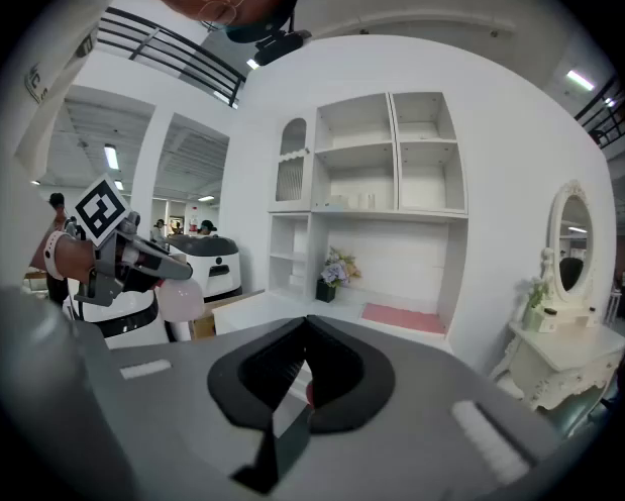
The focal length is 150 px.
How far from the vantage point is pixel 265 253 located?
4.002ft

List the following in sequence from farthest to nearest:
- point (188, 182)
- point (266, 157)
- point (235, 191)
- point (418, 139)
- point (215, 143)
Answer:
1. point (188, 182)
2. point (215, 143)
3. point (235, 191)
4. point (266, 157)
5. point (418, 139)

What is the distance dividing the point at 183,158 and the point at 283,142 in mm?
2751

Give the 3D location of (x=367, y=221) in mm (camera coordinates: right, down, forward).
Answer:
(313, -164, 839)

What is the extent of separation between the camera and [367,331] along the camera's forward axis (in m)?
0.08

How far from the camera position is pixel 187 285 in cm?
19.5

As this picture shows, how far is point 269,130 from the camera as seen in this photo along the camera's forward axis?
114.8 cm

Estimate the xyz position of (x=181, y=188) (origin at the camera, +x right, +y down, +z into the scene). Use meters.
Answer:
(-3.909, -1.820, 3.496)

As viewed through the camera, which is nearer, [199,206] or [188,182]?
[188,182]

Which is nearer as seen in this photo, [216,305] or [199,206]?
[216,305]

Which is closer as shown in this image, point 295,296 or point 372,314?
point 372,314

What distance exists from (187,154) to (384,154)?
312.1 centimetres

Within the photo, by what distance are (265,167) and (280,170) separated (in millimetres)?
507

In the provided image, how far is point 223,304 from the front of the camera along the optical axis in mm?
805

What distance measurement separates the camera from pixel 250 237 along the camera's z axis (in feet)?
4.27

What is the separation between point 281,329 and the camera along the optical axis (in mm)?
90

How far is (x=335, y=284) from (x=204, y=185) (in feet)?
15.38

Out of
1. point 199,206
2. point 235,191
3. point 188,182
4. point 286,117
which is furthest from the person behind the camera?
point 199,206

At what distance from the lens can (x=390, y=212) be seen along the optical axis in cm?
56.9

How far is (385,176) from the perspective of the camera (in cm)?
75.9

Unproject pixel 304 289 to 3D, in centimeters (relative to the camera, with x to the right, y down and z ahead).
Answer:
(-4.2, 20.2, 78.0)

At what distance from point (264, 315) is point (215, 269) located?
0.56 m

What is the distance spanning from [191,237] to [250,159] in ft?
3.02
